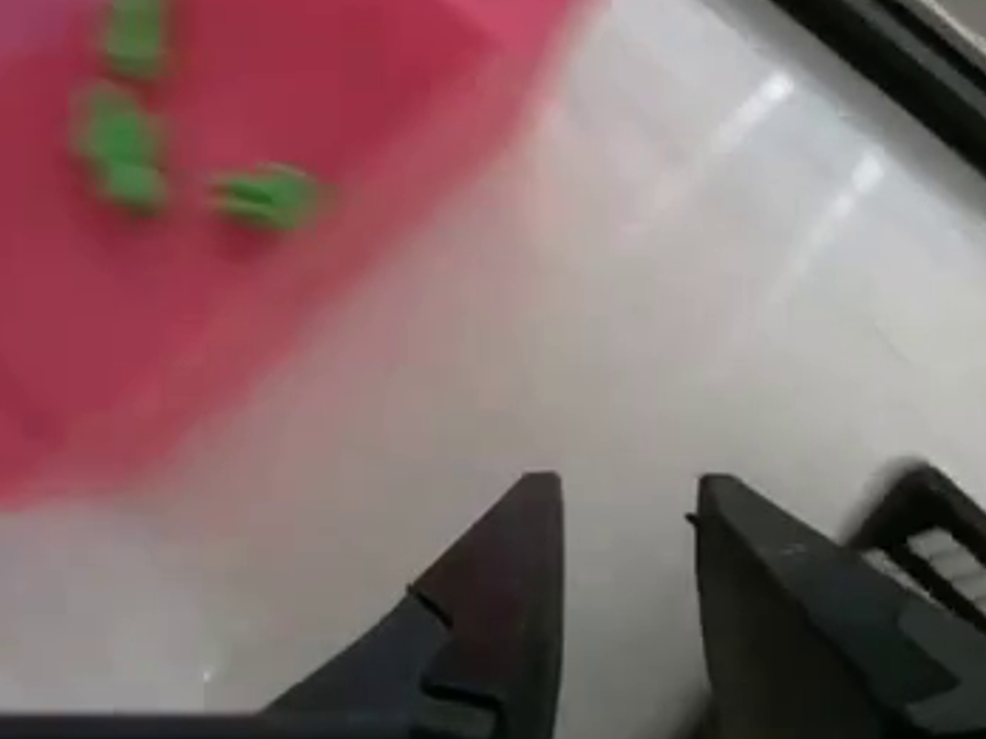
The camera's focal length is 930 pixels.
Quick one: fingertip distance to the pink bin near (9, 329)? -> 7.4 in
